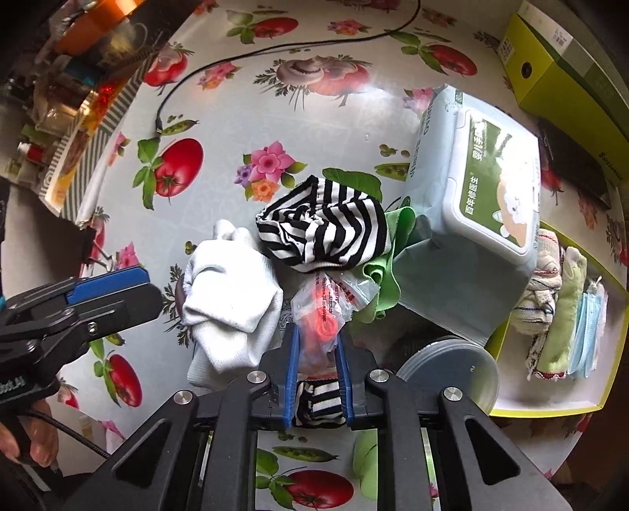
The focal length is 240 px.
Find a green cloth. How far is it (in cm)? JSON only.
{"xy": [400, 220], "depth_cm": 12.7}
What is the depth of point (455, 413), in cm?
5.5
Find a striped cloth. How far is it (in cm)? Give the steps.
Position in the image: (326, 224)
Opposite edges: (269, 249), (378, 201)
Span in the image = √((378 − 269)² + (249 − 201)²) = 119 px
Physical span ≈ 7.3 cm
Depth = focal length × physical span / span in the image = 240 × 7.3 / 119 = 14.7 cm
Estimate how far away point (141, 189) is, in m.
0.210
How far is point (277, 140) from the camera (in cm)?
19.1
